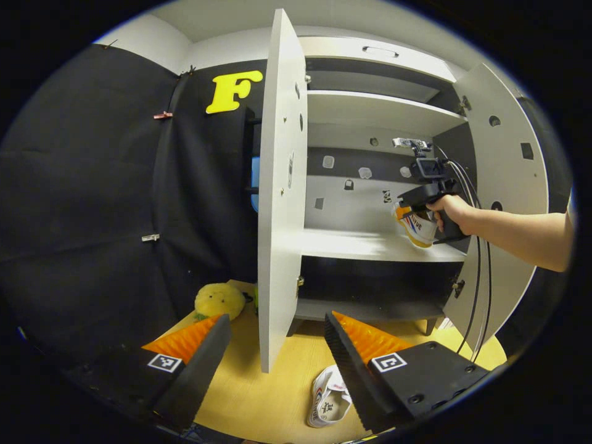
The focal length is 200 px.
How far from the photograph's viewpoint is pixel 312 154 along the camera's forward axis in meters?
0.665

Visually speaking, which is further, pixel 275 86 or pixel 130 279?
pixel 130 279

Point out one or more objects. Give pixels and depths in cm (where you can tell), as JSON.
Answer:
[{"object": "shoe cabinet", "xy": [375, 111], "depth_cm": 48.0}, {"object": "wooden floor", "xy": [264, 394]}]

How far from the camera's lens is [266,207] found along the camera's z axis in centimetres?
18.7

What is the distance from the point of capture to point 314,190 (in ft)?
2.250

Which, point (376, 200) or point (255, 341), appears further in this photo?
point (376, 200)

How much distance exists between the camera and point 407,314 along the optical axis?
43.4cm

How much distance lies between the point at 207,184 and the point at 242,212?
0.728 ft

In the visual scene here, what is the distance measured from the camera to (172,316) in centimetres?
81.8

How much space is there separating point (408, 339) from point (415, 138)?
2.634ft

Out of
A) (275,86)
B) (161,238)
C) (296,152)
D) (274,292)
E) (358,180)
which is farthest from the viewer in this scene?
(161,238)

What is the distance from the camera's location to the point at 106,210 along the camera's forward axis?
1.628 ft

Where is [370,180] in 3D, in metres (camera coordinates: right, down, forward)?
(0.268, -0.166, 0.651)

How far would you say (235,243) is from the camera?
2.744 feet

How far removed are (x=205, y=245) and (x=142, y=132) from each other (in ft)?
2.320

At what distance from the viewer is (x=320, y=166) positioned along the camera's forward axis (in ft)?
2.193

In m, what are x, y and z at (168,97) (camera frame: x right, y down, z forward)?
(-0.675, -0.791, 0.698)

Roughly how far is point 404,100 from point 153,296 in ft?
4.383
